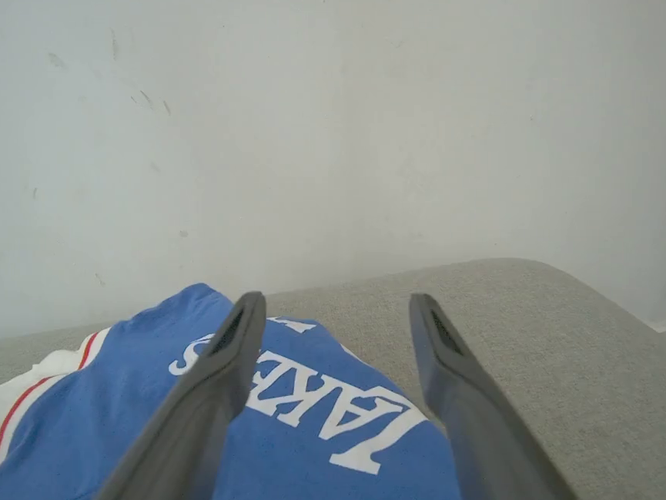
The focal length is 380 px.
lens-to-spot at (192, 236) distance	19.3 inches
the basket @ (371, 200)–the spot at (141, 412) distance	No basket visible
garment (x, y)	(309, 434)
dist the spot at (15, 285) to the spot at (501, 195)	26.0 inches
